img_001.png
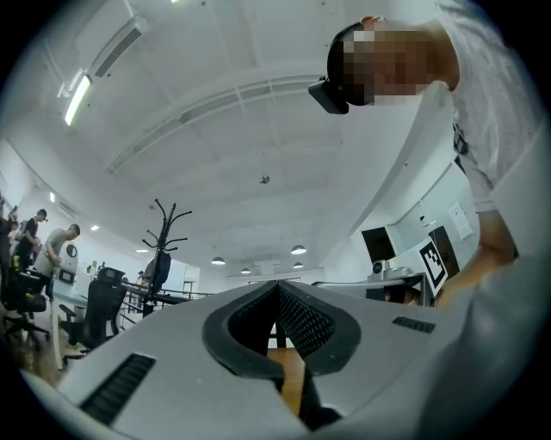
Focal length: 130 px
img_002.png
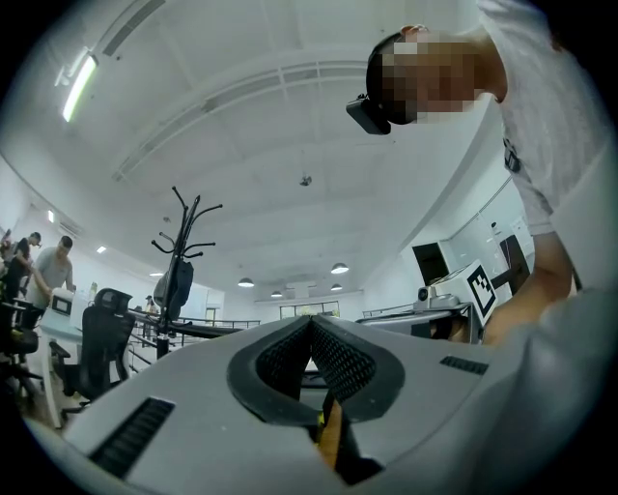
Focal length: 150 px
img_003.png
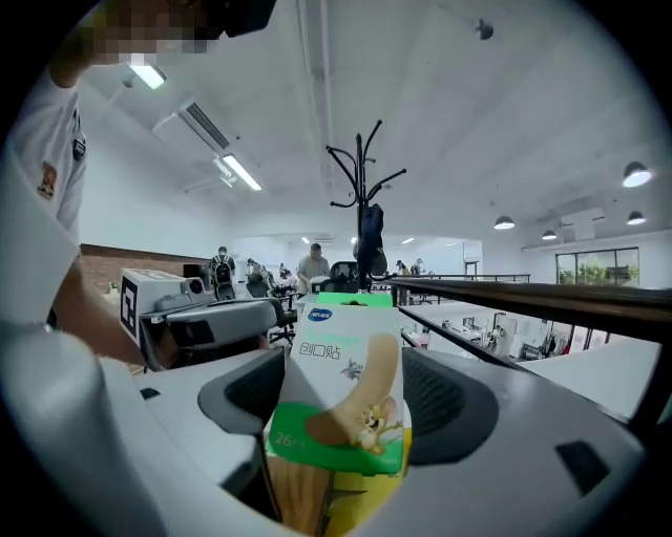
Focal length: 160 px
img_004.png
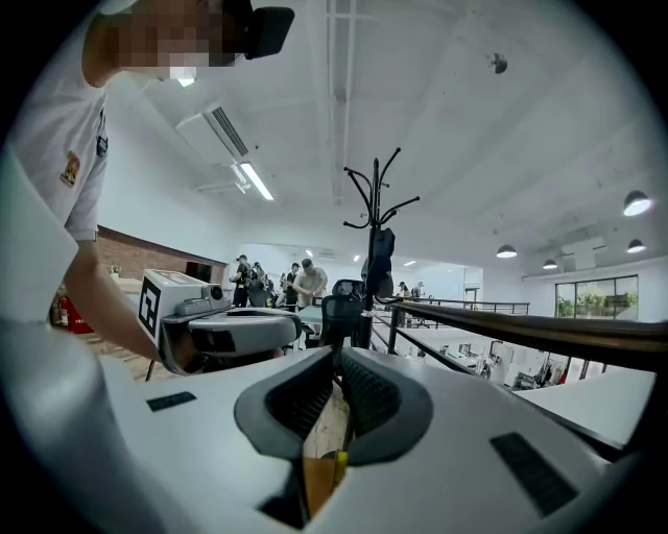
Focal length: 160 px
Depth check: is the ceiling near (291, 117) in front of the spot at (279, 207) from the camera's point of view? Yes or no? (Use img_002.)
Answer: Yes.
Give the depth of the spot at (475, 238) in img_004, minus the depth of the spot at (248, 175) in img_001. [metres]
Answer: 1.10
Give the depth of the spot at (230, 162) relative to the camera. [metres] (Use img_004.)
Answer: 2.18
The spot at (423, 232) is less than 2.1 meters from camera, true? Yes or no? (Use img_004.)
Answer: No.
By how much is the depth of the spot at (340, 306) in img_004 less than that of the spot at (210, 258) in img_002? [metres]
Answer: 3.80
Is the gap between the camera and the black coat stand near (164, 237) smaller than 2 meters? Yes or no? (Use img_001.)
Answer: Yes.
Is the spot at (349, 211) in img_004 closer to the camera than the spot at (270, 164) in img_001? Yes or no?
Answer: No.
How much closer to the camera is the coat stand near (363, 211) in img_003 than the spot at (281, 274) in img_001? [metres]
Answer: 7.21
